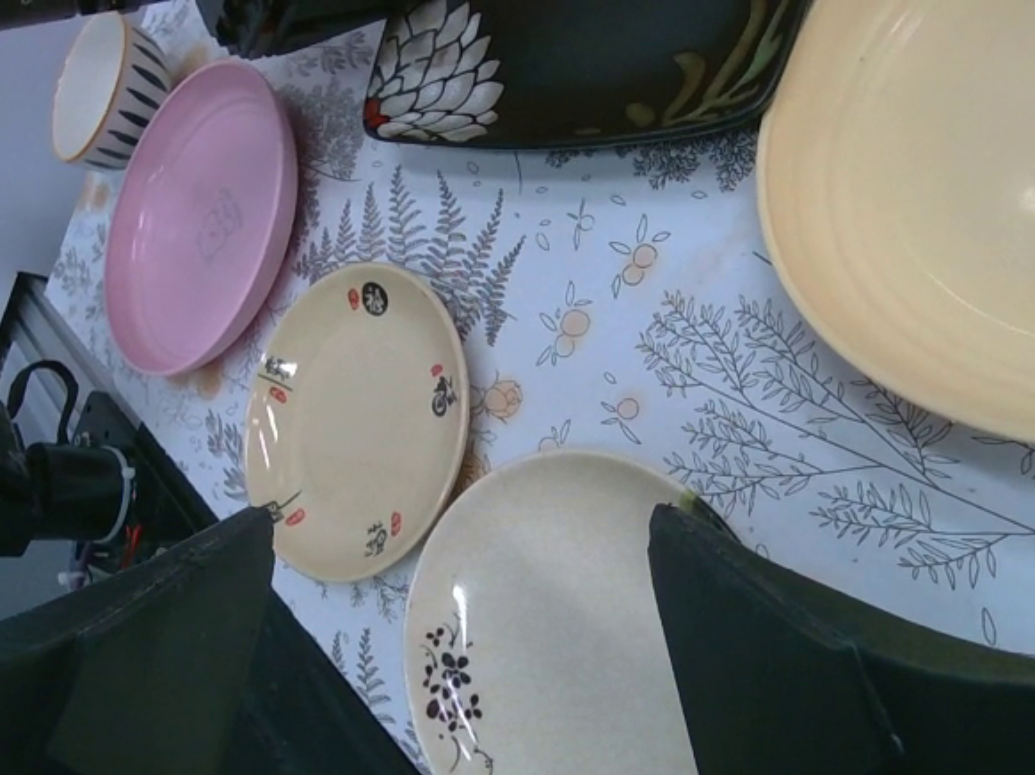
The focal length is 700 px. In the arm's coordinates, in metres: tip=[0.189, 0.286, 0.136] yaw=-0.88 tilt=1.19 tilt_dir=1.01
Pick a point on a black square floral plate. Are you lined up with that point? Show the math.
Black square floral plate: pixel (472, 71)
Spot straight below the gripper: (679, 545)
Error right in the image ~ -0.068 m
Error up in the image ~ 0.204 m
Image right, in the arm's axes = (cos(yaw), sin(yaw)) = (cos(-0.88), sin(-0.88)) = (0.637, -0.771)
Image up, in the arm's axes = (-sin(yaw), cos(yaw)) = (0.771, 0.637)
Move = error right * image right + error up * image up = -0.068 * (0.637, -0.771) + 0.204 * (0.771, 0.637) = (0.114, 0.182) m
New position = tip + move = (0.189, 0.286) + (0.114, 0.182) = (0.303, 0.468) m
Distance to move = sqrt(0.114**2 + 0.182**2) = 0.215 m
Lined up (within 0.02 m)? 0.215 >= 0.02, so no
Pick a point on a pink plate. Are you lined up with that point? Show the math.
Pink plate: pixel (207, 203)
Spot straight below the gripper: (679, 545)
Error right in the image ~ -0.299 m
Error up in the image ~ 0.229 m
Image right, in the arm's axes = (cos(yaw), sin(yaw)) = (cos(-0.88), sin(-0.88)) = (0.637, -0.771)
Image up, in the arm's axes = (-sin(yaw), cos(yaw)) = (0.771, 0.637)
Move = error right * image right + error up * image up = -0.299 * (0.637, -0.771) + 0.229 * (0.771, 0.637) = (-0.014, 0.376) m
New position = tip + move = (0.189, 0.286) + (-0.014, 0.376) = (0.175, 0.662) m
Distance to move = sqrt((-0.014)**2 + 0.376**2) = 0.376 m
Lined up (within 0.02 m)? 0.376 >= 0.02, so no
